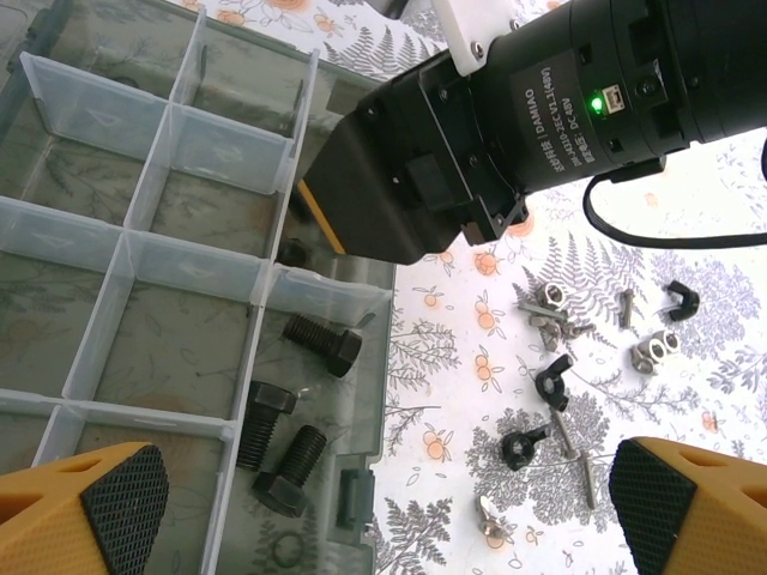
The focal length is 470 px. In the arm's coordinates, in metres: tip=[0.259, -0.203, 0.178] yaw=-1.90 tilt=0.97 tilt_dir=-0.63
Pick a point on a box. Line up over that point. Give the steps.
Box: pixel (102, 108)
Where the gripper would land: (267, 497)
Offset right in the picture ≈ -0.104 m
Offset up in the picture ≈ 0.177 m
Picture right, in the arm's axes = (cos(yaw), sin(yaw)) = (cos(-1.90), sin(-1.90)) = (-0.323, -0.946)
Picture up, in the arm's axes = (-sin(yaw), cos(yaw)) = (0.946, -0.323)
Move = offset right × picture right + offset up × picture up = -0.104 × (-0.323, -0.946) + 0.177 × (0.946, -0.323) = (0.201, 0.041) m
New position = tip + move = (0.259, -0.203) + (0.201, 0.041) = (0.460, -0.162) m
Length of the move = √(0.201² + 0.041²) = 0.205 m
Lined up already (within 0.02 m)? 0.205 ≥ 0.02, so no
